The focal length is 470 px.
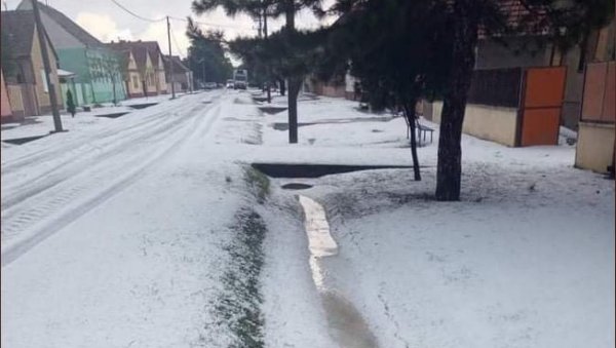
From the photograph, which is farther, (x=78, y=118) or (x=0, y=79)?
(x=78, y=118)

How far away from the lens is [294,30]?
6.70 metres

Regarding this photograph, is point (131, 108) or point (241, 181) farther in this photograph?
point (131, 108)

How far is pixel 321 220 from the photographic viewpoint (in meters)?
8.30

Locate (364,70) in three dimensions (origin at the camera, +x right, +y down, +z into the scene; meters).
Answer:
(0.89, -1.61, 7.30)

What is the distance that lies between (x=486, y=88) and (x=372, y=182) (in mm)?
6590

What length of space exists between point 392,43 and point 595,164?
5275 millimetres

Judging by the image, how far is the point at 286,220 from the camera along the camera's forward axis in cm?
810

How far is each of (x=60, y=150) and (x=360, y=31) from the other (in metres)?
9.34

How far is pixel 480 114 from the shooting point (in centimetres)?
1452

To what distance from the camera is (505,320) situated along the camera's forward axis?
4.04 metres

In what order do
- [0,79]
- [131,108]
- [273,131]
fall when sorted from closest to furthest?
[0,79]
[273,131]
[131,108]

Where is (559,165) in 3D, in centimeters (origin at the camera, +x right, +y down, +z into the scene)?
(530, -17, 991)

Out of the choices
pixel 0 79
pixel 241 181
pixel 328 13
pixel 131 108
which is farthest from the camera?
pixel 131 108

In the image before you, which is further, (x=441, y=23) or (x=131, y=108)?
(x=131, y=108)

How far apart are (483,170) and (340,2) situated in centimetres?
535

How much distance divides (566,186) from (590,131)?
1.99 metres

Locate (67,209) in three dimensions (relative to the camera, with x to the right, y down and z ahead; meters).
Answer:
(-3.55, 0.53, 6.92)

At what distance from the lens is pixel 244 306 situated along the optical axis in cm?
472

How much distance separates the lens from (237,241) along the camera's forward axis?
6.25 metres

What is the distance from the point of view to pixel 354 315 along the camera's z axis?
486 centimetres

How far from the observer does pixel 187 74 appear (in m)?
70.7

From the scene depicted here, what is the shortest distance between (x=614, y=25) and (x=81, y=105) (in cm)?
3046
